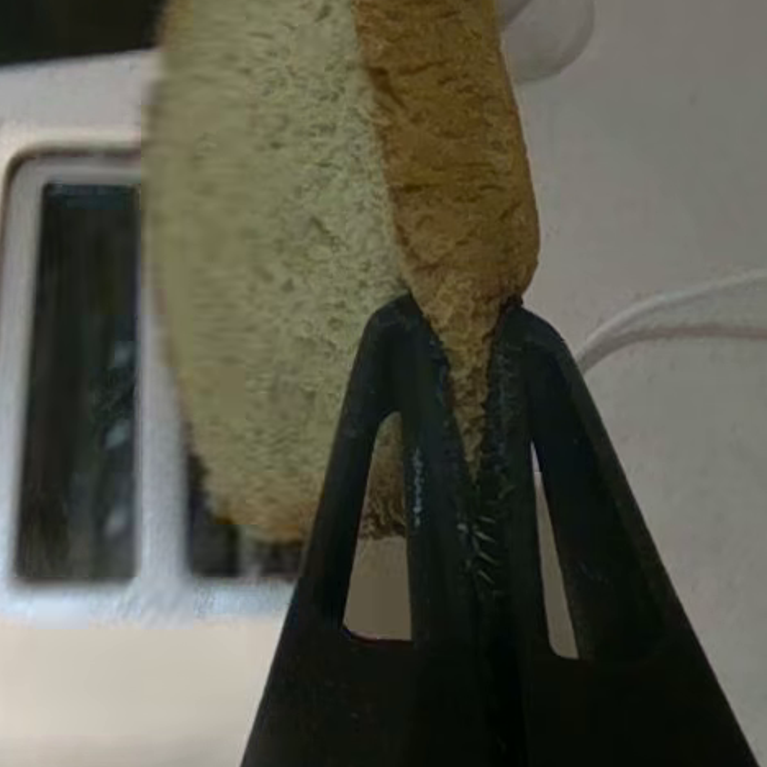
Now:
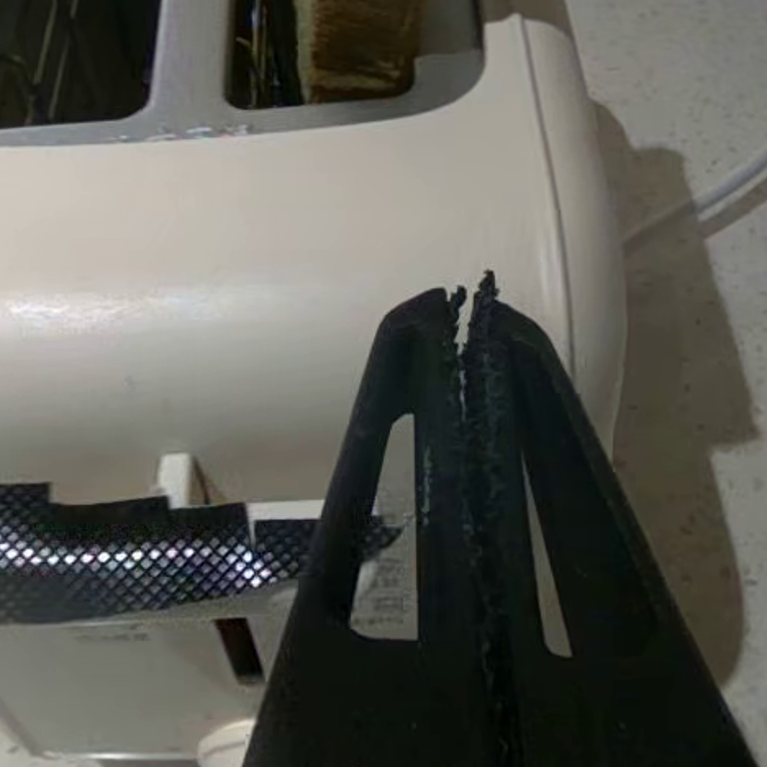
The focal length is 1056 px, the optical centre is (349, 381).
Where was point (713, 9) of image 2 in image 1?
hidden
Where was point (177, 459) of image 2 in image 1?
out of view
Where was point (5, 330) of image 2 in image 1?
[69, 754]
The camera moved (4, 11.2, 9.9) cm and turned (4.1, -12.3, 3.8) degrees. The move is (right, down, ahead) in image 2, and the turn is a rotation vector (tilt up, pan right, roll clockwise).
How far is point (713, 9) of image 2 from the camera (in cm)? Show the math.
Same point in image 1: hidden, so can't triangulate
Depth ≈ 43.1 cm
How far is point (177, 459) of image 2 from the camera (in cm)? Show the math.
Same point in image 1: out of view, so can't triangulate
Depth ≈ 14.3 cm
